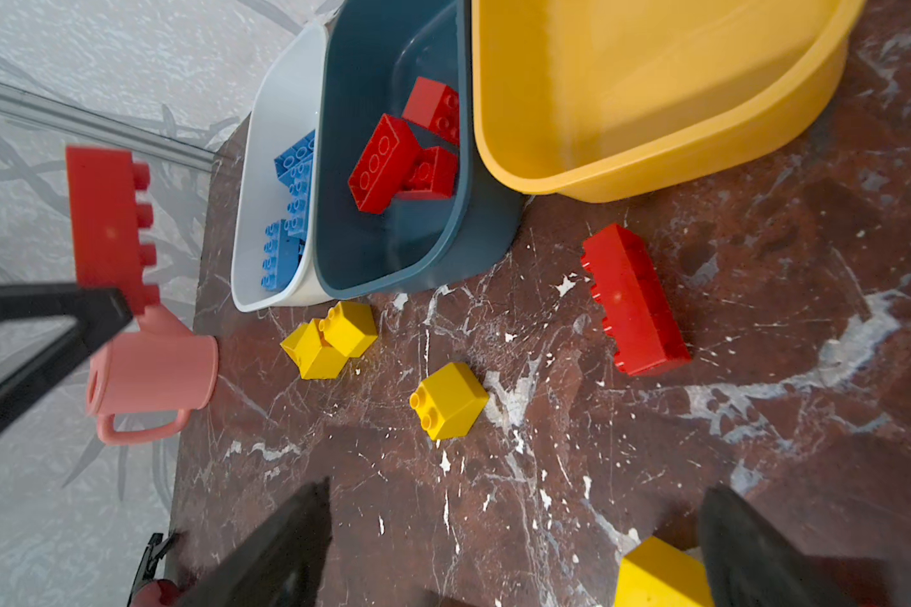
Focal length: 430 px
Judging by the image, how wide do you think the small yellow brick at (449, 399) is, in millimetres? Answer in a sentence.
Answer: The small yellow brick at (449, 399) measures 41 mm across.
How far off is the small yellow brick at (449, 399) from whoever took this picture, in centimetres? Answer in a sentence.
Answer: The small yellow brick at (449, 399) appears at a camera distance of 26.7 cm.
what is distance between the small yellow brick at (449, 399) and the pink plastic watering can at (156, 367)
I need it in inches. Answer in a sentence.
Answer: The vector from the small yellow brick at (449, 399) to the pink plastic watering can at (156, 367) has a length of 19.4 in.
